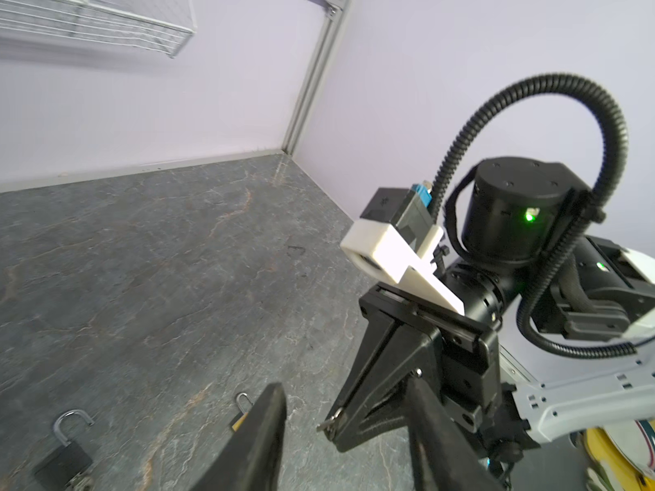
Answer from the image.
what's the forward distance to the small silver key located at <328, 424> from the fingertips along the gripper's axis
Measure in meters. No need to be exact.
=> approx. 0.04 m
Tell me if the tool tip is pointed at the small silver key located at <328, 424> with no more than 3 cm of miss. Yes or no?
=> no
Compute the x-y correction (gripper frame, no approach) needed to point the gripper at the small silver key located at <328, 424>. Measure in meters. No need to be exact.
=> left: 0.01 m / down: 0.08 m
